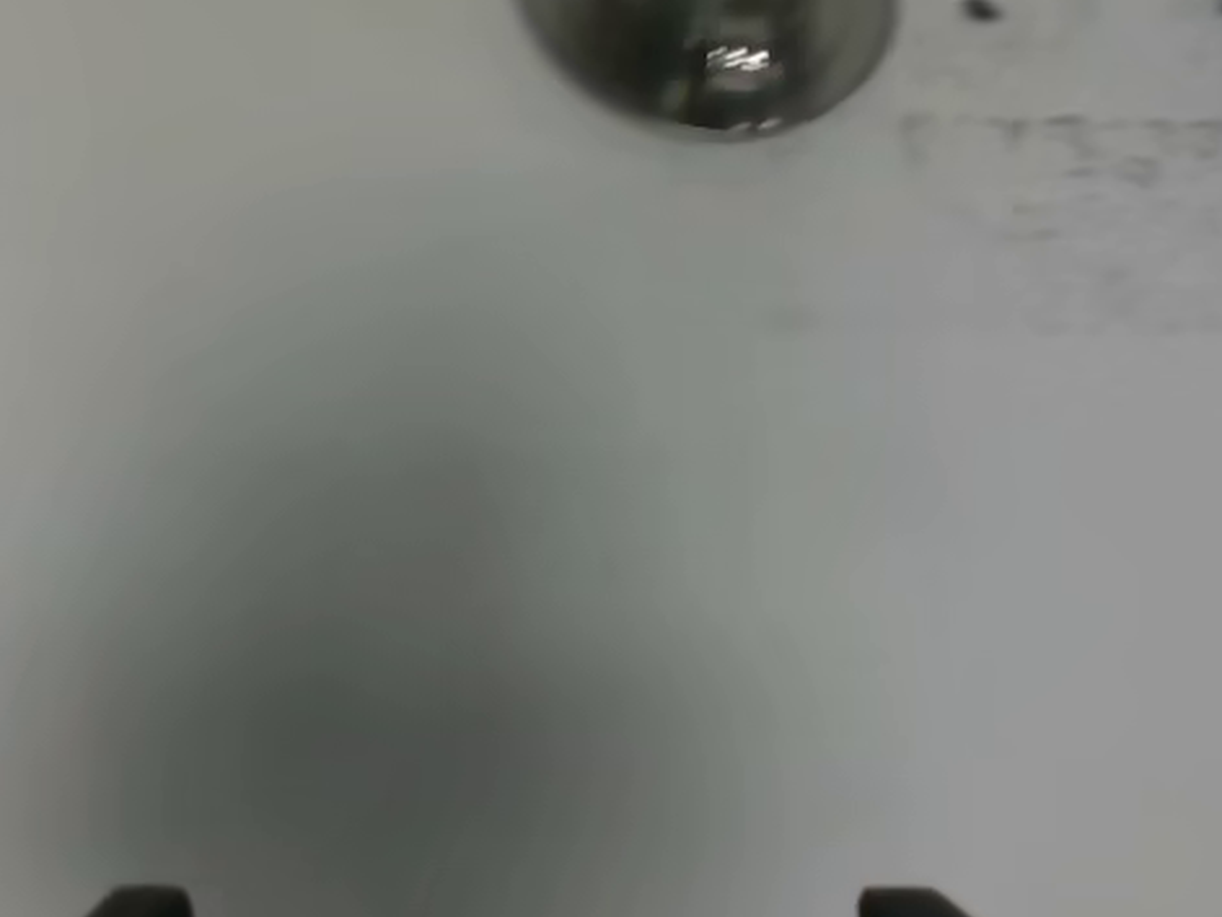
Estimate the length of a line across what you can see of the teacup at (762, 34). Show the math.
True span ≈ 9.4 cm
Edge pixels: (532, 34), (891, 34)
Span in the image = 891 - 532 = 359 px
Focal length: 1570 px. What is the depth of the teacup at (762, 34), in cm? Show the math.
Distance = focal length × true span / span in the image = 1570 × 9.4 / 359 = 41.1 cm
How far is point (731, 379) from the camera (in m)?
0.383
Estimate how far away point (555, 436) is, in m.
0.373
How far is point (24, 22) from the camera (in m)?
0.403
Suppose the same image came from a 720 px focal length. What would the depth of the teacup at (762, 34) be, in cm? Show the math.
Distance = focal length × true span / span in the image = 720 × 9.4 / 359 = 18.9 cm
